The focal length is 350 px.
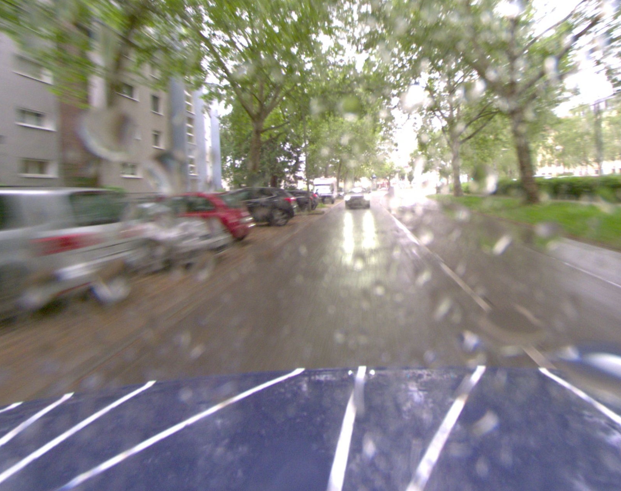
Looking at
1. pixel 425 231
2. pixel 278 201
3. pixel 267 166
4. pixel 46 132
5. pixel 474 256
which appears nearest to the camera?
pixel 474 256

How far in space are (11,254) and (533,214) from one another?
56.0ft

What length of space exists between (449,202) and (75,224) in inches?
1135

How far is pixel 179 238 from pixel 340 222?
33.4 feet

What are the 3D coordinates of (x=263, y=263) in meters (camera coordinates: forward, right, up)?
(8.50, -0.99, -0.36)

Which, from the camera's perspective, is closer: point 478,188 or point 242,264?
point 242,264

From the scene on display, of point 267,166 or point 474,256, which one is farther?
point 267,166

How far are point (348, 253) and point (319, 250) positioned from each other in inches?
39.3

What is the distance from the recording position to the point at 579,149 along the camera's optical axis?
134 feet

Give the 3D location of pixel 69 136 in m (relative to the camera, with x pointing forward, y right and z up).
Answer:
(22.69, -14.11, 6.67)

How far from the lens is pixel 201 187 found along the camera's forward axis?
33.6 metres

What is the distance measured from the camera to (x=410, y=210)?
23.4 meters

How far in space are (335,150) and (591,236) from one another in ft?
138

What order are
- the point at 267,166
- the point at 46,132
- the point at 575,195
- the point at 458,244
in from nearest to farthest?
1. the point at 458,244
2. the point at 575,195
3. the point at 46,132
4. the point at 267,166

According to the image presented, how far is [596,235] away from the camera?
8.72m

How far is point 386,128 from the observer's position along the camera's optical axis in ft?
105

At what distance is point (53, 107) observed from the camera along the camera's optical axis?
22.3 m

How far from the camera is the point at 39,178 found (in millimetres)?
21826

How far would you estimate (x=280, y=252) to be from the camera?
9.66 meters

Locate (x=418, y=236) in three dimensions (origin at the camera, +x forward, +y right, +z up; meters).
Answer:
(11.47, 3.69, 0.30)

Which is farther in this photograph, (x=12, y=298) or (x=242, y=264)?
(x=242, y=264)

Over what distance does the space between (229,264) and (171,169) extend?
25.2 metres

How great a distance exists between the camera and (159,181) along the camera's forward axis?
29014mm
